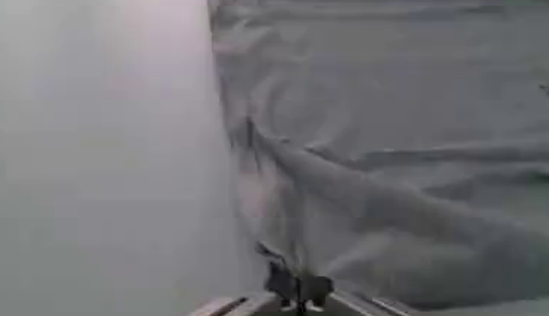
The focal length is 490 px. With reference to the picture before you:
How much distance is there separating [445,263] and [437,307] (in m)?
0.02

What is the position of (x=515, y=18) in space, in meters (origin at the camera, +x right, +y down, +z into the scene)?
(0.238, -0.138, 0.482)

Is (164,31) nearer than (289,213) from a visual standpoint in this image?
No

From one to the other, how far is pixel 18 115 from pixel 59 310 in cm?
15.9

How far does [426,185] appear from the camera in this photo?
0.29 m

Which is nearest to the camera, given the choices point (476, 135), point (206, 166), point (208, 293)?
point (208, 293)

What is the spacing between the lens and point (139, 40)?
0.40 metres

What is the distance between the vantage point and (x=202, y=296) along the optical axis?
0.771 feet

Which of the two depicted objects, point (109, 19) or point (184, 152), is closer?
point (184, 152)

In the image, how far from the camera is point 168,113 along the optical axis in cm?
33.7

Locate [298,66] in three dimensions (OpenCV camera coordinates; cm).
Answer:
(1.9, -7.3, 39.0)

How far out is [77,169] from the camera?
0.29m

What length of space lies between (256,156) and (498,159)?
0.16m

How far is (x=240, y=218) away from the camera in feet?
0.89

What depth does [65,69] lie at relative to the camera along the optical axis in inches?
14.45

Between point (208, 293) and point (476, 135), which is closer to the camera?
point (208, 293)

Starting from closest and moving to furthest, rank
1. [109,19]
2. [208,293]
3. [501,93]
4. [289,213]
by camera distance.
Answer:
[208,293] < [289,213] < [501,93] < [109,19]

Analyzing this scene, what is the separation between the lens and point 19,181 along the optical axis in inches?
11.07

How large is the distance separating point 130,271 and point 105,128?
116 millimetres

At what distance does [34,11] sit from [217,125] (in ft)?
0.75

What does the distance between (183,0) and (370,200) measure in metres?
0.29

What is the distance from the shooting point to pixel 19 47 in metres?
0.38

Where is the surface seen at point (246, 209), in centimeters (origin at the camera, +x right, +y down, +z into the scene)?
(-1.6, 2.9, 27.4)
